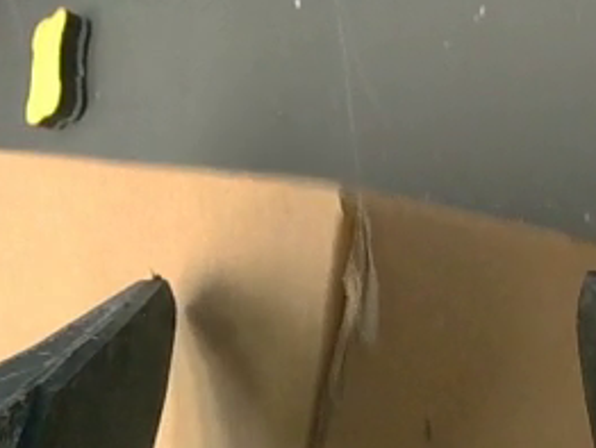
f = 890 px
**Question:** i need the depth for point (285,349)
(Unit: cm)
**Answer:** 13.4 centimetres

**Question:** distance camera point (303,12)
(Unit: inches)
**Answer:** 16.9 inches

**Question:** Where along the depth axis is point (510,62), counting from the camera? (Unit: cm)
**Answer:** 33.7 centimetres

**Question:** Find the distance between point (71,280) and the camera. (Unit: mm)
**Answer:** 184 millimetres

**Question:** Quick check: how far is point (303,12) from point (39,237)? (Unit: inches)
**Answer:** 10.3 inches

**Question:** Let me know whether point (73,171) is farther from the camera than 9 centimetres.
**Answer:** yes

